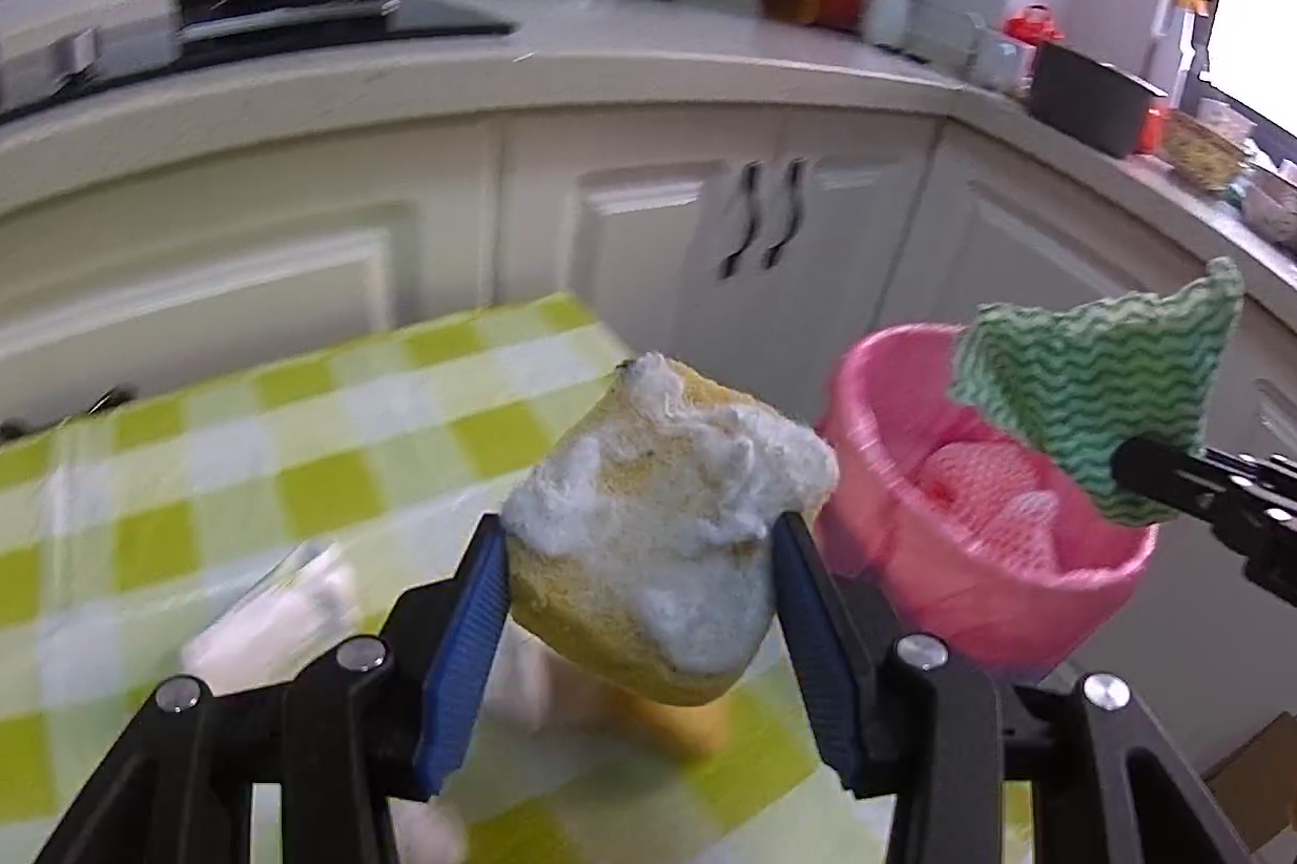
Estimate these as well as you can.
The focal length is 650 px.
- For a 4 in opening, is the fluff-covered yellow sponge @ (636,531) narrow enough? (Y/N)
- Y.
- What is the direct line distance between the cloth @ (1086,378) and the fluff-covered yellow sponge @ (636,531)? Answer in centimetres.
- I get 16.6 cm.
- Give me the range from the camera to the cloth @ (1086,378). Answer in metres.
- Somewhere near 0.182 m.
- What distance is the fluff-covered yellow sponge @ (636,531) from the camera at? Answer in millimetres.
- It's roughly 116 mm from the lens.
